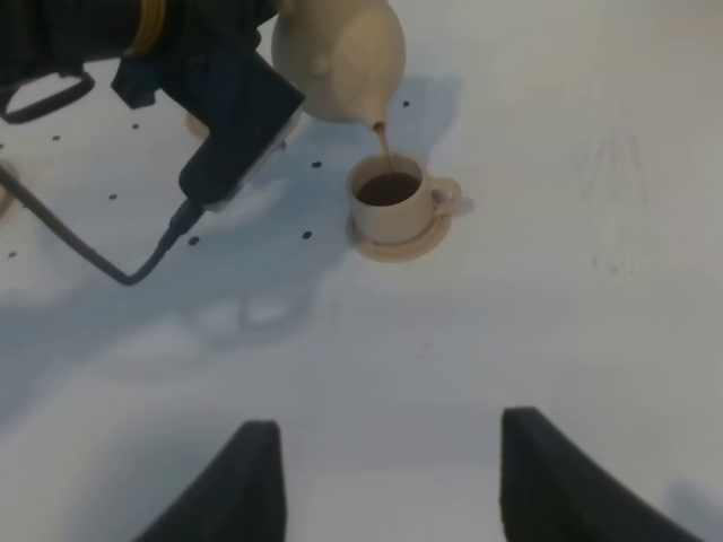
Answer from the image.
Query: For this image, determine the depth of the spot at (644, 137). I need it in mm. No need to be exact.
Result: Roughly 492 millimetres.
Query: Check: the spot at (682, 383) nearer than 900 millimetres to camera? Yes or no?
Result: yes
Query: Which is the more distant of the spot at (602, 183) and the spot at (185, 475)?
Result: The spot at (602, 183) is deeper.
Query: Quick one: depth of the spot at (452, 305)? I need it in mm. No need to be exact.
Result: Somewhere near 436 millimetres.
